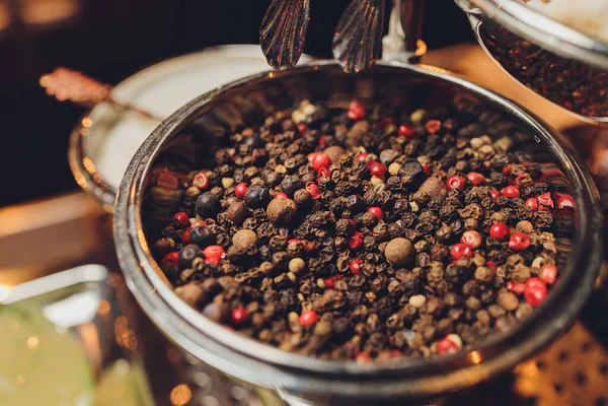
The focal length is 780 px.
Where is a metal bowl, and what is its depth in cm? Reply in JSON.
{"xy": [325, 371], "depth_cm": 16.7}
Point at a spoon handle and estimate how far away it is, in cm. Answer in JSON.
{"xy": [84, 91], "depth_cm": 28.0}
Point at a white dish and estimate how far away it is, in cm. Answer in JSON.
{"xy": [155, 97], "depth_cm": 28.9}
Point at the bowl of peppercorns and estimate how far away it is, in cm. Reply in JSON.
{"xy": [358, 232], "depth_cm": 20.8}
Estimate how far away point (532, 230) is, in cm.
20.6
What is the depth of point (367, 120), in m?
0.237
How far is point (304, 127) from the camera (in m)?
0.235
